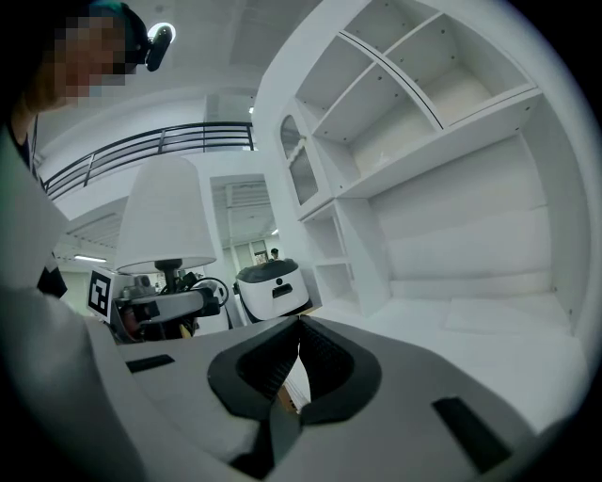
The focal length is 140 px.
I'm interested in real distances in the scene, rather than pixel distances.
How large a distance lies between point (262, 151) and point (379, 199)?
1.927 metres

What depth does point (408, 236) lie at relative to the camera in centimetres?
53.2

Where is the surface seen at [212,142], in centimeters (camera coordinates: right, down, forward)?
(-159.7, -180.7, 198.8)

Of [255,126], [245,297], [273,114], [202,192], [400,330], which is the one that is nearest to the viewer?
[400,330]

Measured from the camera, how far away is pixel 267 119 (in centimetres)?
150.7

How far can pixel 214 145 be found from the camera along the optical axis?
198.9 centimetres

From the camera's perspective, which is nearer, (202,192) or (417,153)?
(417,153)

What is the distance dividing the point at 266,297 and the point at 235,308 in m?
0.790

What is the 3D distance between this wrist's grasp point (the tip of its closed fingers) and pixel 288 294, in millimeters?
1043

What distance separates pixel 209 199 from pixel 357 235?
1877 millimetres

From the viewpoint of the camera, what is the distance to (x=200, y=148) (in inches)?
74.92

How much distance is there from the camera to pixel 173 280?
0.172 metres

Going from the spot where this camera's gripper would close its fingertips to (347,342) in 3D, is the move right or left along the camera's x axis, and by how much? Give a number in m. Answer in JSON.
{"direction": "right", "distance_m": 0.033}

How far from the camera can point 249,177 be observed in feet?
6.588

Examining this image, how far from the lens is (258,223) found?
11.984ft

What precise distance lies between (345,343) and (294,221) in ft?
4.493

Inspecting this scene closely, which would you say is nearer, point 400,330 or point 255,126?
point 400,330

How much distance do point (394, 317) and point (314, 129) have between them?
2.764 feet

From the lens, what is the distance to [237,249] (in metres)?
3.530

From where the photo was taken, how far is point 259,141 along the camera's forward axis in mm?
1923

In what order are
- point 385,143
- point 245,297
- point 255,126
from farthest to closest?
point 255,126
point 245,297
point 385,143

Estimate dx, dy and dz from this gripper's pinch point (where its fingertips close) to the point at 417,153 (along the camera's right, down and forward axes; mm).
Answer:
(312, -288, 168)

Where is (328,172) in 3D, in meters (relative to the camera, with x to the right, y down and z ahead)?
(0.114, -0.291, 0.546)

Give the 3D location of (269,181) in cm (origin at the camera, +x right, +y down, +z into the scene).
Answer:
(-43.2, -84.6, 182.2)

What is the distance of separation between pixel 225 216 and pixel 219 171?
1764 millimetres

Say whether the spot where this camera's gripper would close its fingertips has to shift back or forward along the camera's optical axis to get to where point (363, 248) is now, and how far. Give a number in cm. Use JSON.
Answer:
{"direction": "forward", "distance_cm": 45.6}
